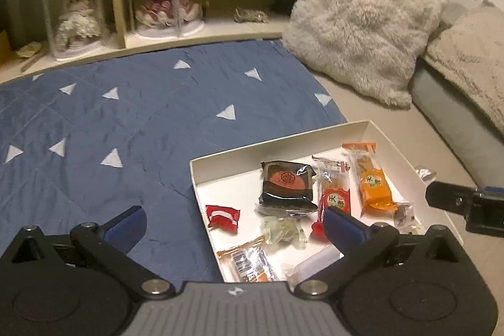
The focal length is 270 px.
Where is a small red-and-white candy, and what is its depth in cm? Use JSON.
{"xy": [222, 217], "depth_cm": 32.4}
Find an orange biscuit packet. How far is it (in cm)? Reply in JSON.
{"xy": [372, 181], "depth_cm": 35.9}
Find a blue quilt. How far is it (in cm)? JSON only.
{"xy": [92, 135], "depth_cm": 40.7}
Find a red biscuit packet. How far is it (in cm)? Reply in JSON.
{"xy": [334, 195], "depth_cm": 34.0}
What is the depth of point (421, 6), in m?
0.423
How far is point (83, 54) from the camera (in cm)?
56.0
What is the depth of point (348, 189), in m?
0.349
